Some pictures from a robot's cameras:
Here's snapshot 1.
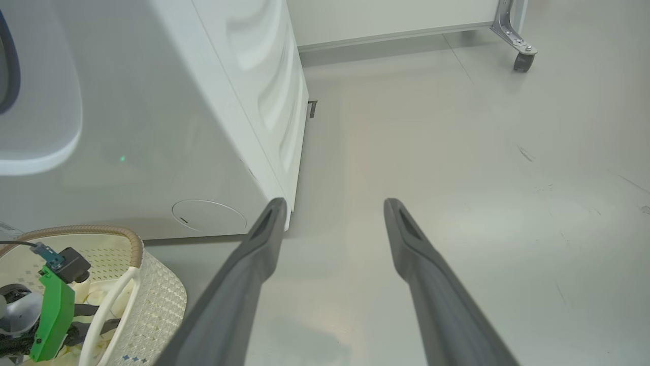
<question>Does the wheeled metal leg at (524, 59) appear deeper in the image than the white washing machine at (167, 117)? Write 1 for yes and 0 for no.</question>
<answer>1</answer>
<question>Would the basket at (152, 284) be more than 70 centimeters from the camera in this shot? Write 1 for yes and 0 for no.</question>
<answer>0</answer>
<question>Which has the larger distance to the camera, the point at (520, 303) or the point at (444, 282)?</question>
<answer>The point at (520, 303).</answer>
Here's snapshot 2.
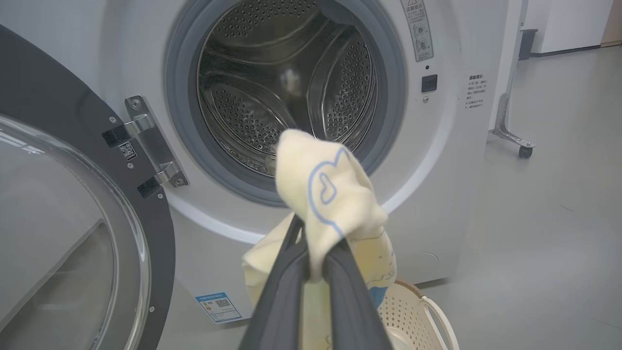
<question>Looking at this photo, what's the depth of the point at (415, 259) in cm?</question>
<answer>46.0 centimeters.</answer>
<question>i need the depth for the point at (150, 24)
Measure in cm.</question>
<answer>23.4 centimeters.</answer>
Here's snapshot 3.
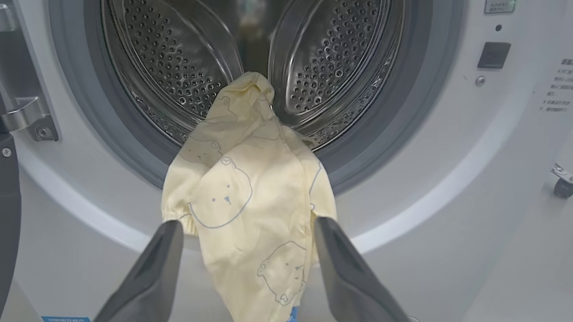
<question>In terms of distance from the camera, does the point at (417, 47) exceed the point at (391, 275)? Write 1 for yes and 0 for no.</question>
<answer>0</answer>
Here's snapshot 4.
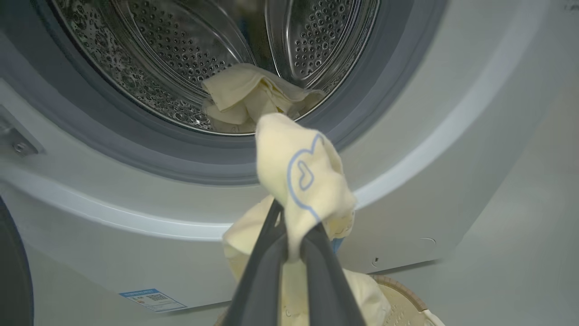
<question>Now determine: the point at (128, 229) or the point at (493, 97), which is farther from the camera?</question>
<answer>The point at (128, 229).</answer>
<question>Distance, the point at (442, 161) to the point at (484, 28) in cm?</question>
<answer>9.7 centimeters.</answer>
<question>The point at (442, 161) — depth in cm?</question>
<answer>18.3 centimeters.</answer>
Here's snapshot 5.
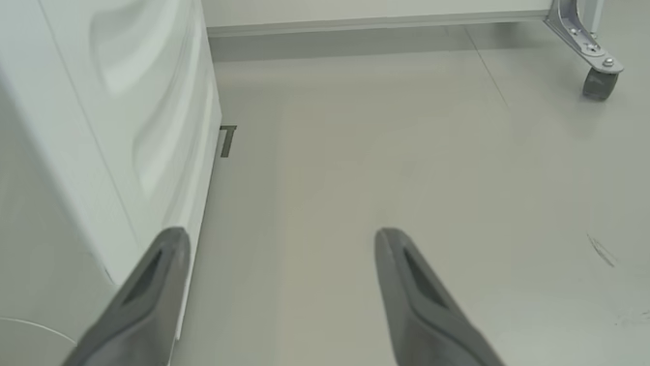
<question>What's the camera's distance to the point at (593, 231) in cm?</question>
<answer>57.6 centimeters.</answer>
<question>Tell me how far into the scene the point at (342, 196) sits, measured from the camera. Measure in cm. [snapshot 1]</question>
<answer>48.2 centimeters.</answer>
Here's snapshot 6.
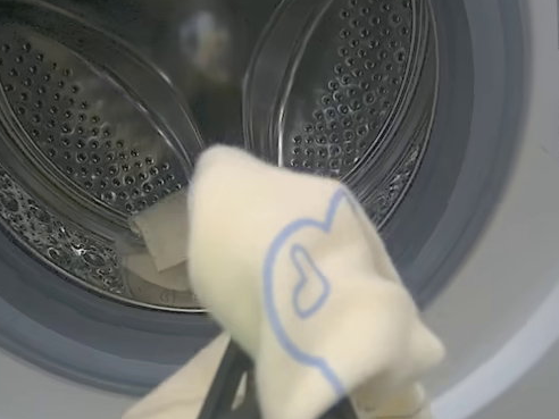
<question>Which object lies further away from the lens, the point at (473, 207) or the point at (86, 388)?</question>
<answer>The point at (86, 388).</answer>
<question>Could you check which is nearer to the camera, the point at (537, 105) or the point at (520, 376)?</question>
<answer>The point at (537, 105).</answer>
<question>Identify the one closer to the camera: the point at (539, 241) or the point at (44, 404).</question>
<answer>The point at (539, 241).</answer>
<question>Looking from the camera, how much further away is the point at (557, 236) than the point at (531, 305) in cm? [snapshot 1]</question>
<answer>5.5 centimeters.</answer>
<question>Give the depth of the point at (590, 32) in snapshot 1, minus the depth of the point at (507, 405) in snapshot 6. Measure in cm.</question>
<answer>44.8 centimeters.</answer>
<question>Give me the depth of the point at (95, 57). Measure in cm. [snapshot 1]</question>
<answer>19.4 centimeters.</answer>
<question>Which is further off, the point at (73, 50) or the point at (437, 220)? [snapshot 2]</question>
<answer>The point at (437, 220).</answer>
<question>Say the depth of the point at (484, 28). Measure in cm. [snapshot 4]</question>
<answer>12.3 centimeters.</answer>
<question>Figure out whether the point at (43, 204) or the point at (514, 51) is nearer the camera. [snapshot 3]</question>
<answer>The point at (514, 51).</answer>
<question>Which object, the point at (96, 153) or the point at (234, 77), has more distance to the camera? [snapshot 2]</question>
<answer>The point at (234, 77).</answer>
